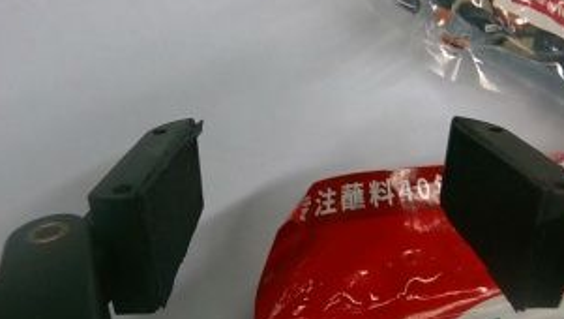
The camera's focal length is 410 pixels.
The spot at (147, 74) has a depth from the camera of 13.7 cm.
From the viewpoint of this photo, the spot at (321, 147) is 13.8 cm away.
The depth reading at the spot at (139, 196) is 7.0 cm.
